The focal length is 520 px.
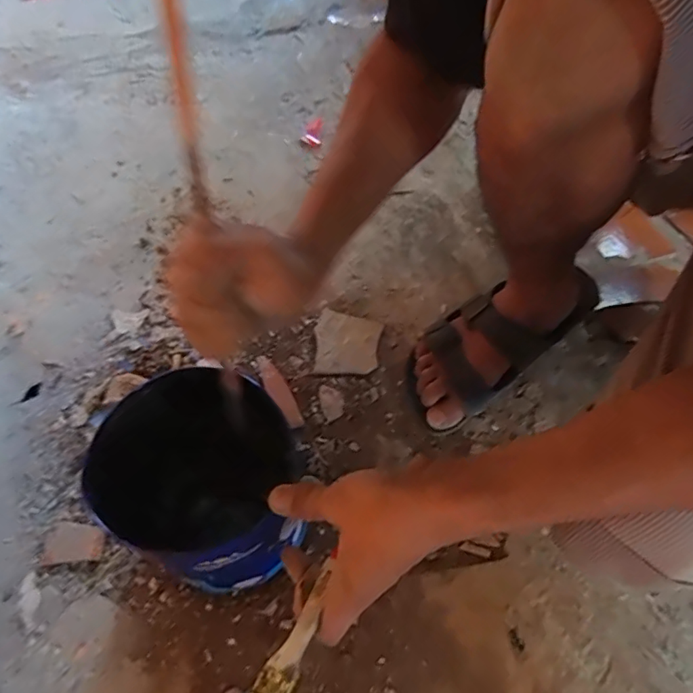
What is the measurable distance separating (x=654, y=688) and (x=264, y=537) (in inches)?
13.85

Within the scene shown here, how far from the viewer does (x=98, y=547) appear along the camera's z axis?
0.486m

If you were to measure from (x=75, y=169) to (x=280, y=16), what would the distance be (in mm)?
523

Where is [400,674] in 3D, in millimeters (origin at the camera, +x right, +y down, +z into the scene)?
(46, 277, 435)

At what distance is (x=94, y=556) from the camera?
0.482m

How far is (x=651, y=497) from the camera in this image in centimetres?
27.3

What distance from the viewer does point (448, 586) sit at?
18.52 inches

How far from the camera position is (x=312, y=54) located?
3.094ft

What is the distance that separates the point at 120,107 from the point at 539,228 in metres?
0.749

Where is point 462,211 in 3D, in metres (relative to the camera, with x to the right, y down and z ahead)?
(0.163, -0.189, 0.720)

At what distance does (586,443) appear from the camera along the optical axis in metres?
0.283

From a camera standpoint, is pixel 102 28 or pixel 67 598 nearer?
pixel 67 598

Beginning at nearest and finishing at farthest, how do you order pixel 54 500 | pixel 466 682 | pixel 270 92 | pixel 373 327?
1. pixel 466 682
2. pixel 54 500
3. pixel 373 327
4. pixel 270 92

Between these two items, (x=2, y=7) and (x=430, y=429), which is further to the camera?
(x=2, y=7)

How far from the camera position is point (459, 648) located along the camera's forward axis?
44.3cm

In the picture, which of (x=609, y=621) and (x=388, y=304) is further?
(x=388, y=304)

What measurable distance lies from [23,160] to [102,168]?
0.391ft

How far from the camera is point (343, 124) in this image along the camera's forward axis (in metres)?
0.378

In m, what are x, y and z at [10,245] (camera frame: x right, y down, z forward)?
(-0.447, -0.135, 0.685)

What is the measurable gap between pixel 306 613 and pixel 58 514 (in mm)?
304

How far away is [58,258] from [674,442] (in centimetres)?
70.0

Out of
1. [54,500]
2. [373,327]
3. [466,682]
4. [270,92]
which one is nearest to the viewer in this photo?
[466,682]

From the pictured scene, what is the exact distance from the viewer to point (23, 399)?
0.575m
